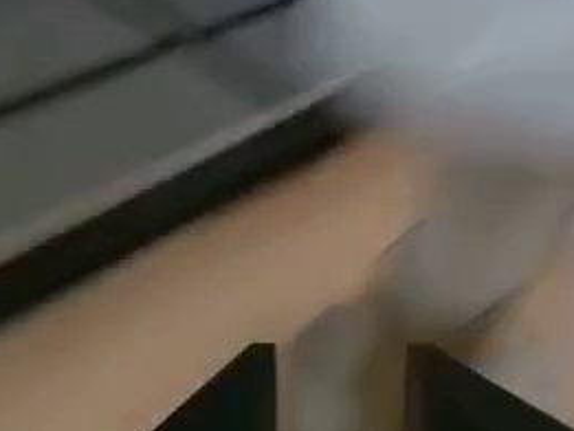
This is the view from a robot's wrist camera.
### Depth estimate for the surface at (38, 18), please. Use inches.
89.3 in

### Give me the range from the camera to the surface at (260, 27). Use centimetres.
227.7 cm

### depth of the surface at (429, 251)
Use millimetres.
187 mm

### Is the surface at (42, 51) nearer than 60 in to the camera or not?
no

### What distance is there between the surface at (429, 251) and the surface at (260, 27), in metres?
2.177 m

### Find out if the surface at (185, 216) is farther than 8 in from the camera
yes

